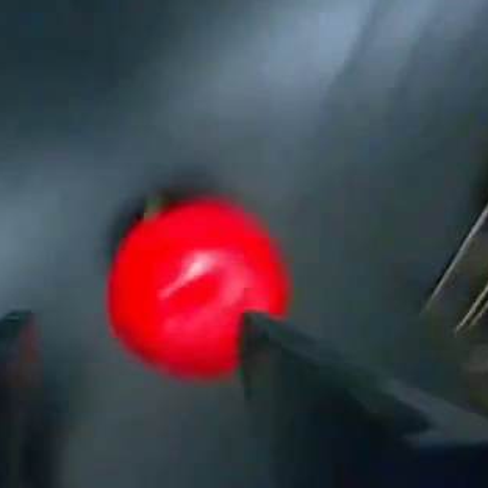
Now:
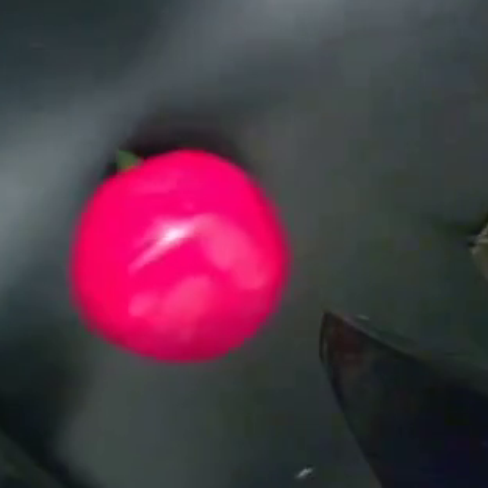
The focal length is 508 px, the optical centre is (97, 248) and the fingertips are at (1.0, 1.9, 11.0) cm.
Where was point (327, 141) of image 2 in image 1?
[317, 202]
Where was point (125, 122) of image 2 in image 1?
[147, 174]
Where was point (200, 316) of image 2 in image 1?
[217, 338]
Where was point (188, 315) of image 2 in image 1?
[207, 336]
